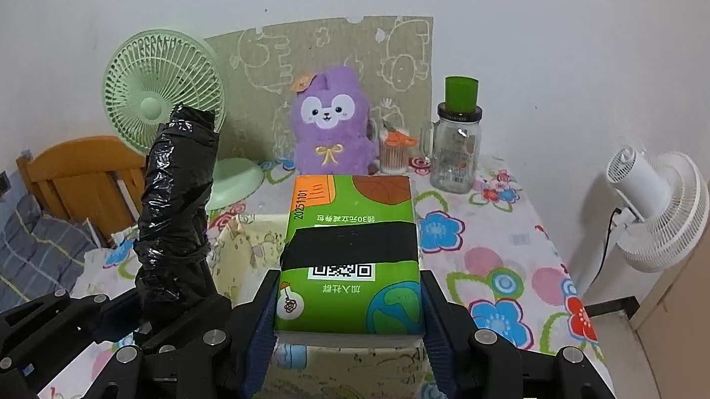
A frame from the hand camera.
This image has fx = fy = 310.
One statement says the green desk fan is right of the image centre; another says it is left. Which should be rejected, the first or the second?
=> The first.
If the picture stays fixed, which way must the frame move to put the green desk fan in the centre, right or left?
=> Left.
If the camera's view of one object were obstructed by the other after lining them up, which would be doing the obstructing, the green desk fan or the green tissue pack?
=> The green tissue pack.
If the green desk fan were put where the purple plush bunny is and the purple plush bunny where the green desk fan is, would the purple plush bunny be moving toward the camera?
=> Yes.
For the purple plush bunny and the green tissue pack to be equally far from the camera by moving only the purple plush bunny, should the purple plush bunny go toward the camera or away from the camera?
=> Toward the camera.
